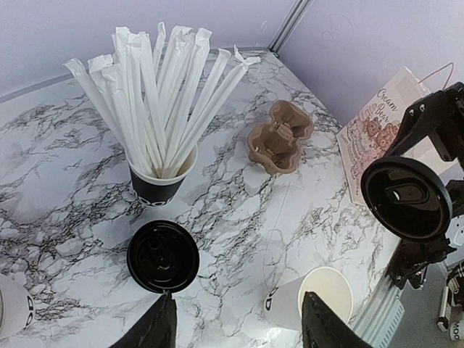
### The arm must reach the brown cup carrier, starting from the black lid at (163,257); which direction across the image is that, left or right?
right

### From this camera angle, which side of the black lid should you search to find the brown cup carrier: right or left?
right

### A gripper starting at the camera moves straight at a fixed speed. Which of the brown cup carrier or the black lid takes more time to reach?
the brown cup carrier

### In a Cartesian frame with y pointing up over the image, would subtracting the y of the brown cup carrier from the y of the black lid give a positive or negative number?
negative

